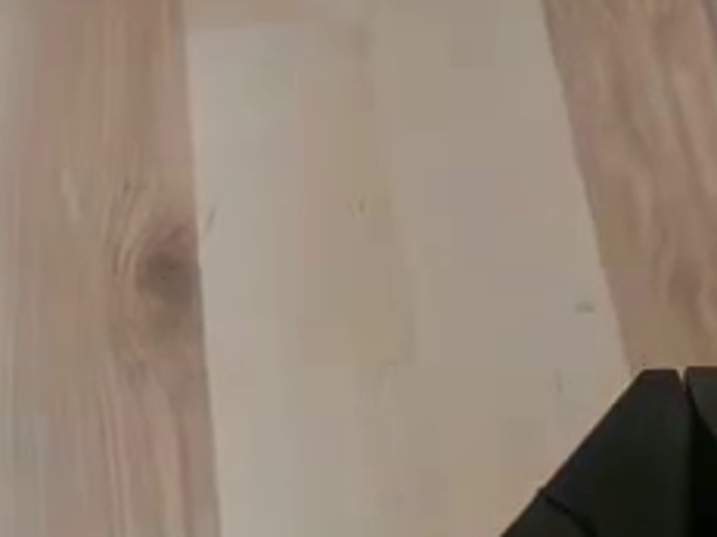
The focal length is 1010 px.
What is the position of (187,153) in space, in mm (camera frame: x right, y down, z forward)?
(-37, -27, 246)

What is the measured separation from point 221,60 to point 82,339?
74 millimetres

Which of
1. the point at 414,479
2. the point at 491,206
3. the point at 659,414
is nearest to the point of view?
the point at 659,414

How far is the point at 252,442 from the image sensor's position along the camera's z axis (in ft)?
0.72

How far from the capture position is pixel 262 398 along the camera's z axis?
0.22m

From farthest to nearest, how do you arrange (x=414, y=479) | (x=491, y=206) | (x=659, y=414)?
(x=491, y=206) > (x=414, y=479) > (x=659, y=414)

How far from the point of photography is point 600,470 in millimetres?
77

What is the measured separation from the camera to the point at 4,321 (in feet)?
0.77

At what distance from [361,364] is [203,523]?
44 millimetres

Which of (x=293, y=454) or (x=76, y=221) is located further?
(x=76, y=221)

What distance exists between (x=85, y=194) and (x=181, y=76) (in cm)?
3.6

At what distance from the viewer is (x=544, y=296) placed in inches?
8.75

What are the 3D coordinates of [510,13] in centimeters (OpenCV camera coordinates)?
(3.9, -6.5, 25.2)

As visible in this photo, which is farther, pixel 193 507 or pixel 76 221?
pixel 76 221

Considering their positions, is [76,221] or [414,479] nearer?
[414,479]

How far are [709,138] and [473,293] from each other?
0.228 ft

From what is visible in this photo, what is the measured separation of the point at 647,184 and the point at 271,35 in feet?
0.33

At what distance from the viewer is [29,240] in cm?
24.2

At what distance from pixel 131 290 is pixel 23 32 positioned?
7.5 cm

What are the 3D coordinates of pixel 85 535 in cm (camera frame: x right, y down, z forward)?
(-5.1, 5.2, 21.6)

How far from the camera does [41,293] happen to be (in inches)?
9.33

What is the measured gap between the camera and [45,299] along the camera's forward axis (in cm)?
23.7

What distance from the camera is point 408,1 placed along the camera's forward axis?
0.841 feet
